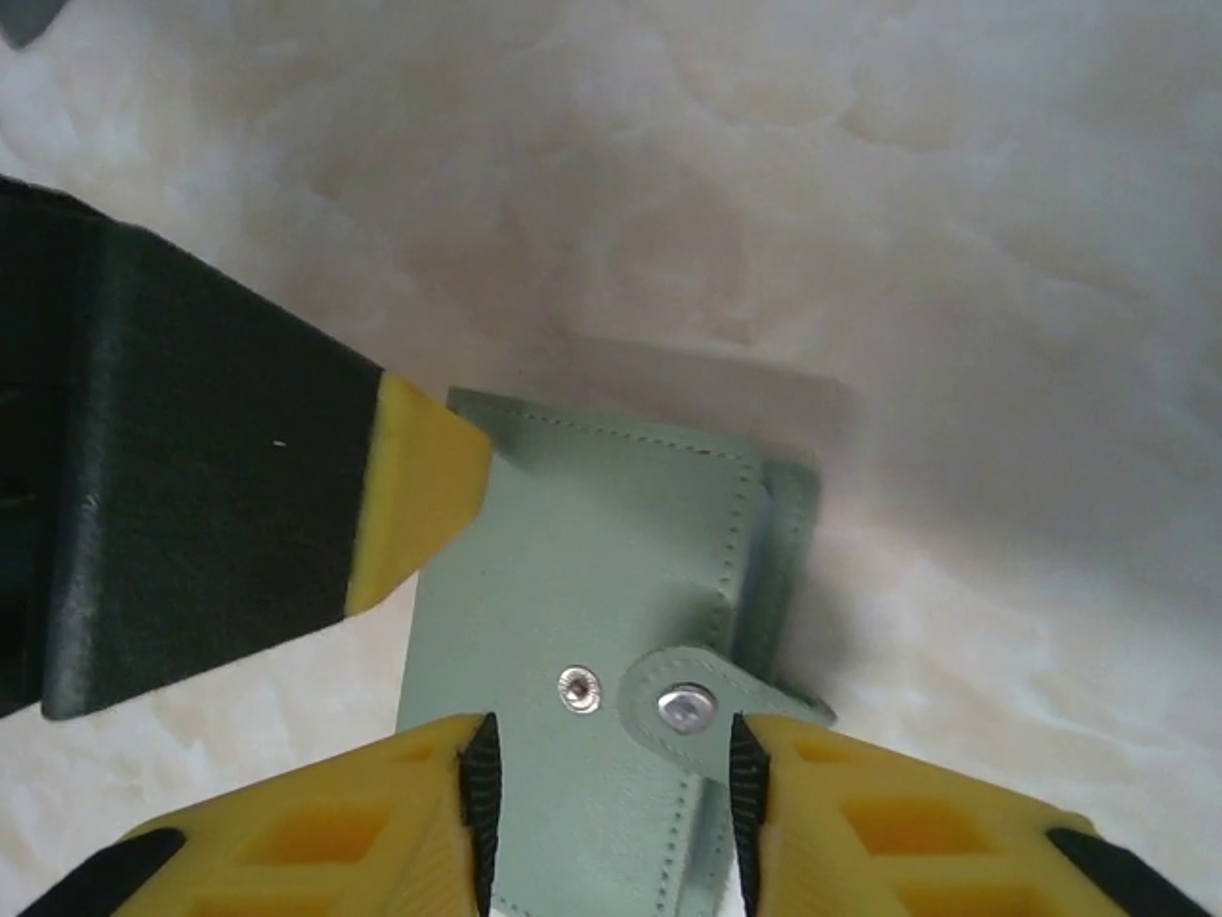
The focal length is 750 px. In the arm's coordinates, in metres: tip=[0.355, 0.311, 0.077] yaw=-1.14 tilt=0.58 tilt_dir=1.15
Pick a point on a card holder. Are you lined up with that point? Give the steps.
Card holder: pixel (573, 574)
Where the gripper would land: (695, 674)
Error right in the image ≈ -0.026 m
Error up in the image ≈ 0.014 m
Image right, in the arm's axes = (cos(yaw), sin(yaw)) = (cos(-1.14), sin(-1.14)) = (0.418, -0.909)
Image up, in the arm's axes = (-sin(yaw), cos(yaw)) = (0.909, 0.418)
Move = error right × image right + error up × image up = -0.026 × (0.418, -0.909) + 0.014 × (0.909, 0.418) = (0.002, 0.029) m
New position = tip + move = (0.355, 0.311) + (0.002, 0.029) = (0.357, 0.340) m
Length of the move = √(0.002² + 0.029²) = 0.029 m
Lined up (within 0.02 m)? 0.029 ≥ 0.02, so no
